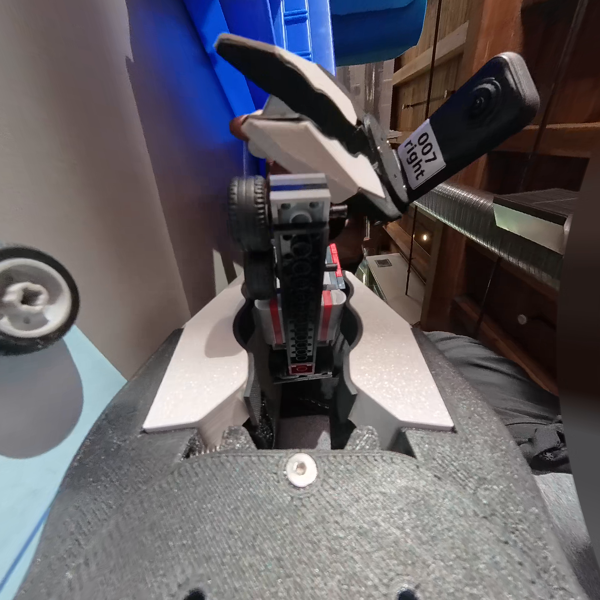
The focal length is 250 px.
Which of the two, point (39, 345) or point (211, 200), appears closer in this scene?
point (39, 345)

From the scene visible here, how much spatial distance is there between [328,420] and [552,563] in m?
0.28

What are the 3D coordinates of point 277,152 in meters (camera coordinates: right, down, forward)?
(-0.009, -0.061, 0.104)

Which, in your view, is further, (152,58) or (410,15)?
(410,15)

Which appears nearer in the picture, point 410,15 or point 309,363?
point 309,363

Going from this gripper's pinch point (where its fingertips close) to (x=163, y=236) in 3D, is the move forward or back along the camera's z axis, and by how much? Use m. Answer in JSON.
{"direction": "back", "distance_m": 0.043}

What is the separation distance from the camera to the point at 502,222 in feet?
6.80

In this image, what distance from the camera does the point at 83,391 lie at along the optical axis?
0.07 meters

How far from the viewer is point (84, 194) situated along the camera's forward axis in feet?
0.24

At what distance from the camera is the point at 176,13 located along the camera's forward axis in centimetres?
14.1

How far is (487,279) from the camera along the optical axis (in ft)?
12.68

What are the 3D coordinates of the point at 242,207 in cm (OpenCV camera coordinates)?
(-1.5, -2.5, 6.7)

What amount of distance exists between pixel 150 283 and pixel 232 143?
0.18 m

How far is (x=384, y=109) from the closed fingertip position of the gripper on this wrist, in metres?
1.76

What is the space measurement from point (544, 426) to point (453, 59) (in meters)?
5.89

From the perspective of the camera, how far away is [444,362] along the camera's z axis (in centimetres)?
7.8

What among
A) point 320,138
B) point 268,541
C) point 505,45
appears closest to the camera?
point 268,541

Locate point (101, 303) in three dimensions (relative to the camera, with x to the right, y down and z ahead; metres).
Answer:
(-0.059, 0.001, 0.075)

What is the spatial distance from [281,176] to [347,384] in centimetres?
6.2

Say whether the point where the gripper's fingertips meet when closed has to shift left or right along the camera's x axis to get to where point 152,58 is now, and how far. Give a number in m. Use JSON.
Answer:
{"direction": "left", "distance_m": 0.067}

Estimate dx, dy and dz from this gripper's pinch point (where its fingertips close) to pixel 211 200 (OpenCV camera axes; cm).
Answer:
(-5.9, -5.0, 1.5)

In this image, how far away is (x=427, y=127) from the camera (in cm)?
18.6

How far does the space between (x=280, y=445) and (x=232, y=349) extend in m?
0.26

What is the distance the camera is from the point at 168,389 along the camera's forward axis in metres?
0.07

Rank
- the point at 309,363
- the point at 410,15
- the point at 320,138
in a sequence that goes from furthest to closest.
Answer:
the point at 410,15 > the point at 309,363 > the point at 320,138

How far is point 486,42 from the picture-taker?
263.6 centimetres

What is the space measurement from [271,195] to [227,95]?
0.709 feet
